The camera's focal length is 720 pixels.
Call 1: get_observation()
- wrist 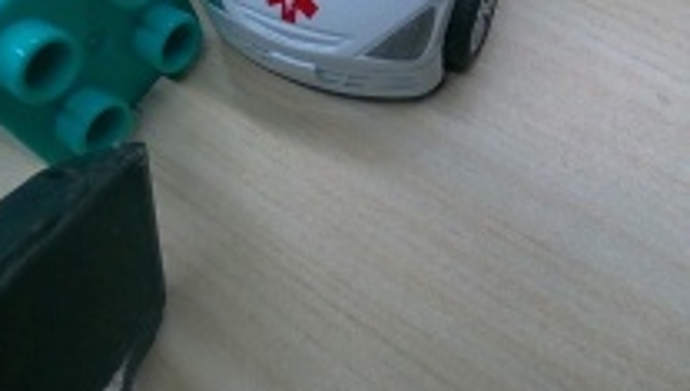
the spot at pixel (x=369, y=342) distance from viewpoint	97 millimeters
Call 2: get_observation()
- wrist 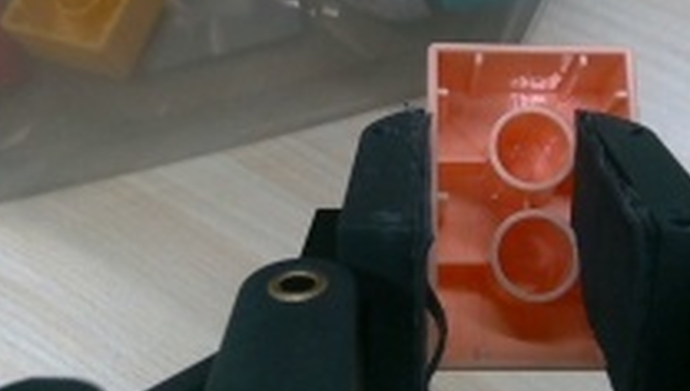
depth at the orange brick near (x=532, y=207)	110 millimeters
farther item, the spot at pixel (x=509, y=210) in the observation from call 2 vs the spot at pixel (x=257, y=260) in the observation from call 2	the spot at pixel (x=257, y=260) in the observation from call 2
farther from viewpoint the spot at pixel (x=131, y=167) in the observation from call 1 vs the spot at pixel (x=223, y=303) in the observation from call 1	the spot at pixel (x=223, y=303) in the observation from call 1
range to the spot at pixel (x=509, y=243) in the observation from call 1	99 millimeters
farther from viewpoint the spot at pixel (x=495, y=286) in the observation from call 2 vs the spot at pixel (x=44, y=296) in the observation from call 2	the spot at pixel (x=44, y=296) in the observation from call 2
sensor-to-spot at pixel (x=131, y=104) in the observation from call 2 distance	173 millimeters
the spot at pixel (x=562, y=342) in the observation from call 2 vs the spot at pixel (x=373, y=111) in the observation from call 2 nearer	the spot at pixel (x=562, y=342) in the observation from call 2
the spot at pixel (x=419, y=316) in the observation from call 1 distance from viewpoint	97 millimeters
